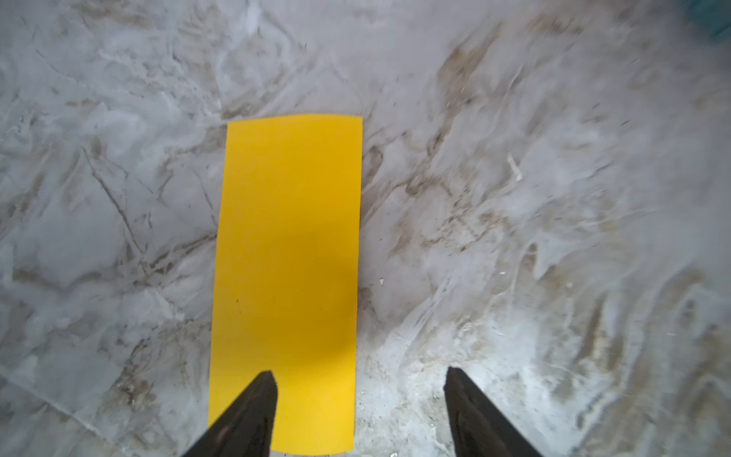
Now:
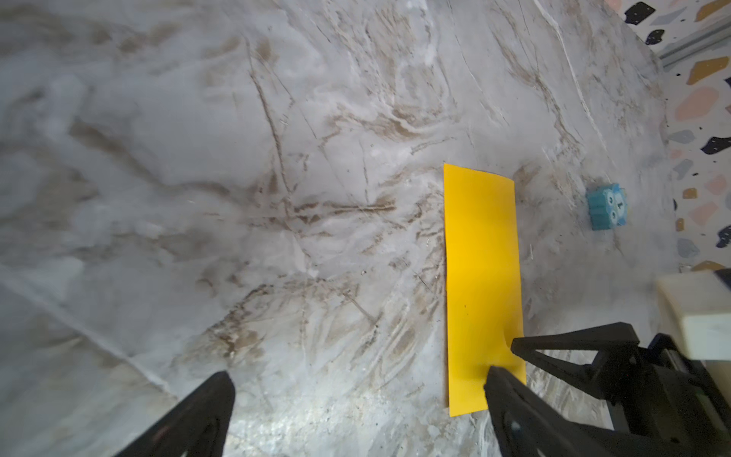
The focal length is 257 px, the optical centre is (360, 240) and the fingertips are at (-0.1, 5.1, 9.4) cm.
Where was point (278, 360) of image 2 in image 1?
[169, 401]
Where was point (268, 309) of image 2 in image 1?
[150, 359]
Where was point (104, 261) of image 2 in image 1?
[46, 352]
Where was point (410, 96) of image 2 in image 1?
[239, 84]
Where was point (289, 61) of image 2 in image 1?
[116, 141]
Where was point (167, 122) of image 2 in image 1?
[54, 243]
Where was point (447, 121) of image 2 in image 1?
[296, 77]
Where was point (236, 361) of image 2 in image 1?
[137, 407]
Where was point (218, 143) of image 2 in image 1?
[85, 241]
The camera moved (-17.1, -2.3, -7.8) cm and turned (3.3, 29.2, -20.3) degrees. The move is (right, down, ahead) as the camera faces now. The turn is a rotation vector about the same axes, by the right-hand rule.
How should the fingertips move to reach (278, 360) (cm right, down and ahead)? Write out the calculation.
Match in image 1: (169, 401)
Lens distortion: small
Corrected for the turn = (169, 401) rotated by (-3.3, -29.2, 20.3) degrees = (-399, 415)
Parallax in x = -399 - 278 = -677 px
Pixels from centre = -399 - 360 = -759 px
Depth = (focal length * move right - pixels from centre * move ahead) / parallax = (257 * (-17.1) - (-759) * (-7.8)) / (-677) = (-4394.7 - 5920.2) / (-677) = -10314.9 / (-677) = 15.2 cm
Right of the camera: about -4.9 cm
Down from the camera: about 6.6 cm
Offset = (right, down, depth) - fingertips = (-4.9, 6.6, 15.2) - (-0.1, 5.1, 9.4) = (-4.8, 1.5, 5.8) cm
Would closing now pinch that exact spot? no
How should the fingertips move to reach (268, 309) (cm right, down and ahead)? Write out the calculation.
Match in image 1: (150, 359)
Lens distortion: small
Corrected for the turn = (150, 359) rotated by (-3.3, -29.2, 20.3) degrees = (-425, 311)
Parallax in x = -425 - 268 = -693 px
Pixels from centre = -425 - 360 = -785 px
Depth = (focal length * move right - pixels from centre * move ahead) / parallax = (257 * (-17.1) - (-785) * (-7.8)) / (-693) = (-4394.7 - 6123) / (-693) = -10517.7 / (-693) = 15.2 cm
Right of the camera: about -5.5 cm
Down from the camera: about 3.8 cm
Offset = (right, down, depth) - fingertips = (-5.5, 3.8, 15.2) - (-0.1, 5.1, 9.4) = (-5.4, -1.3, 5.8) cm
Would closing now pinch that exact spot? no
